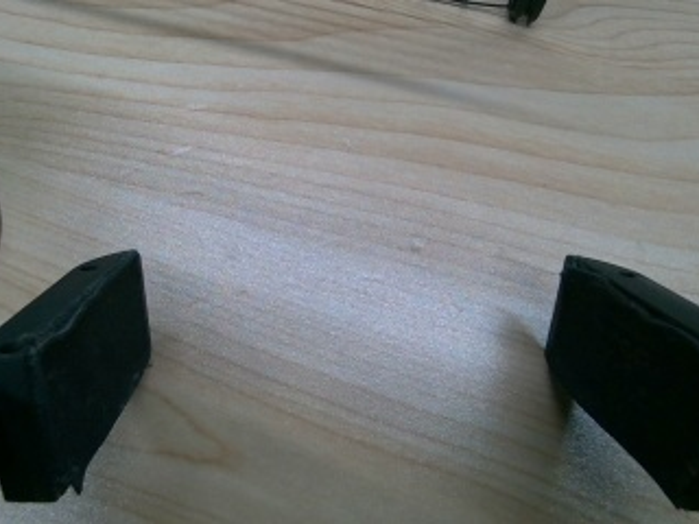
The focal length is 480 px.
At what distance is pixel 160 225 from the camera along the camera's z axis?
110mm

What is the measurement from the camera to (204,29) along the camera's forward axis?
0.141 metres

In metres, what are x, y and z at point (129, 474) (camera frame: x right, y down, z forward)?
(-0.041, 0.040, 0.086)

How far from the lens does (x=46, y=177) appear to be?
11.3cm

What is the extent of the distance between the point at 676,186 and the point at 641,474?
0.240 feet

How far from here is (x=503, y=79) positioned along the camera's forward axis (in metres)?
0.140

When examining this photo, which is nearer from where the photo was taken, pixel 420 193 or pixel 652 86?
pixel 420 193

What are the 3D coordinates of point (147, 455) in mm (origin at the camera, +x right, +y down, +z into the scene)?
(-39, 37, 88)

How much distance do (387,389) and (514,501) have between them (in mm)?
30

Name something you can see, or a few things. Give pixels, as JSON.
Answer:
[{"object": "basket", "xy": [525, 12]}]

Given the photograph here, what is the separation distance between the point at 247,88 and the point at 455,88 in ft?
0.192

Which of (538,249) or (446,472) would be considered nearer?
(446,472)

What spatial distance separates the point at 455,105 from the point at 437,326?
65 millimetres

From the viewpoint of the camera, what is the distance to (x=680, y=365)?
0.217 ft

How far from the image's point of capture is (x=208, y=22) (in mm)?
142

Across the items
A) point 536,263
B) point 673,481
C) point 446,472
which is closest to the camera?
point 673,481

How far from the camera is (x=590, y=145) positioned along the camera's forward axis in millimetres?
132

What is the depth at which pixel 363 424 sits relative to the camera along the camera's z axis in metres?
0.094
